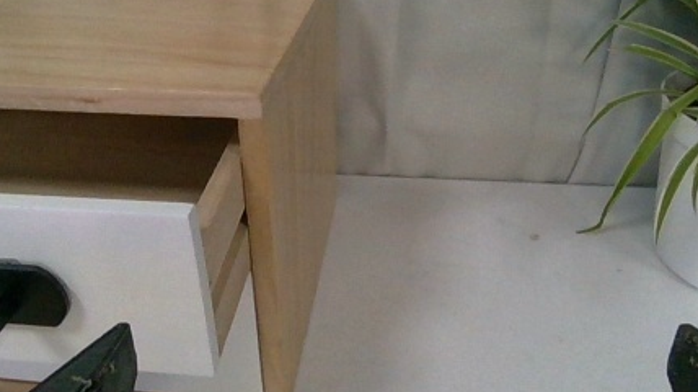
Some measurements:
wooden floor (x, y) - No wooden floor visible
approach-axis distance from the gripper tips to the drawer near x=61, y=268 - 117 mm
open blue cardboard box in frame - No
